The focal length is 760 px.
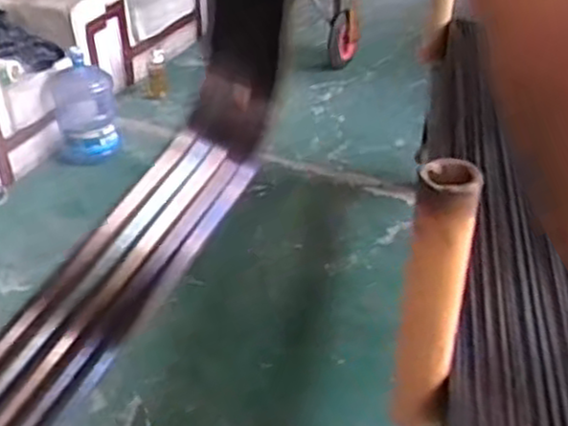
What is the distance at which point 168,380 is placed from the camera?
2433 millimetres

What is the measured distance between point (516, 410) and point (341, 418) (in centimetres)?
92.4

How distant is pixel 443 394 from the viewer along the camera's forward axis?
129.5cm

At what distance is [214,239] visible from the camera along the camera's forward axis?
287.8 cm

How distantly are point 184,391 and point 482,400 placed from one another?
1.400 metres

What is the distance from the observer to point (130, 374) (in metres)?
2.427

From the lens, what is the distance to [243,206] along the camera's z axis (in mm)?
2837

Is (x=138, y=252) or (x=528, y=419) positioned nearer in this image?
(x=138, y=252)

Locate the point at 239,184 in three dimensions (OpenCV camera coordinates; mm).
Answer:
(-24, -16, 415)

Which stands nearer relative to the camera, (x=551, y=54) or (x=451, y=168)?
(x=551, y=54)

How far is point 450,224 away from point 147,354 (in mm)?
1588

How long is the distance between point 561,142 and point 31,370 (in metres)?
0.288

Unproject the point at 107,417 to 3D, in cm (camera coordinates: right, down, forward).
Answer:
(-48.8, 56.8, 206.1)

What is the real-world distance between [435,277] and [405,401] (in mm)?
283

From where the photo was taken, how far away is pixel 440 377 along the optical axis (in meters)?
1.277

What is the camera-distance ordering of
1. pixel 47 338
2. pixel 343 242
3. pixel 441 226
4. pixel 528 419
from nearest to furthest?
1. pixel 47 338
2. pixel 441 226
3. pixel 528 419
4. pixel 343 242

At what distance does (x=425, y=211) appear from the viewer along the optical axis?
1.087 m

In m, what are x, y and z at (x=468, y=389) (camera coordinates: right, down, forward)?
(0.306, 0.291, 1.240)

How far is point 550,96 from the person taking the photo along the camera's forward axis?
1.302 ft

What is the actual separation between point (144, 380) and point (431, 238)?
155.7 centimetres

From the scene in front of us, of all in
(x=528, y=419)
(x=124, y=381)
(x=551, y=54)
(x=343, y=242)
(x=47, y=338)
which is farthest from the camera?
(x=343, y=242)

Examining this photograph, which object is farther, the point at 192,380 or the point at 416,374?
the point at 192,380

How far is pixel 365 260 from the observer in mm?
2827
